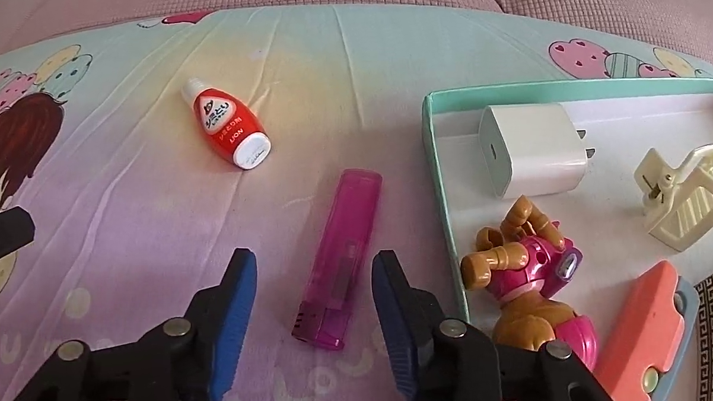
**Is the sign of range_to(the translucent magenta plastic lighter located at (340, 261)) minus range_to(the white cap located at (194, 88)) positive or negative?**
negative

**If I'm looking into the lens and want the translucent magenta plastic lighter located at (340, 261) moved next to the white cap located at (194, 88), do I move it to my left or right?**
right

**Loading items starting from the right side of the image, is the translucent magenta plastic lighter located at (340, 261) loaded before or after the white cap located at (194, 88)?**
before

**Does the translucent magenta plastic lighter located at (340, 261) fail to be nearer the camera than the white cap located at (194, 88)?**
no

